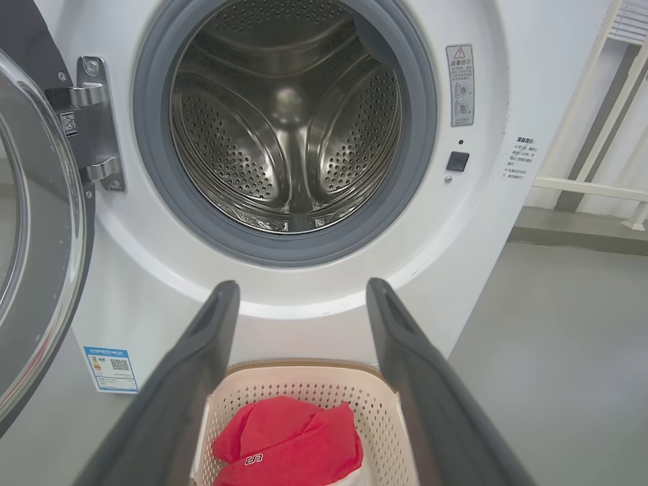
Measure point [619, 387] to point [386, 263], straight line. Give it in meters.
Answer:
0.679m
What's the camera depth reading for point [455, 65]? Give it in meters.
Answer:
0.334m
Figure out whether point [619, 387] or point [125, 82] is nearer the camera.
Answer:
Point [125, 82]
Tell me how far it is between point [455, 65] and point [46, 262]. Give it in meters.
Answer:
0.407m
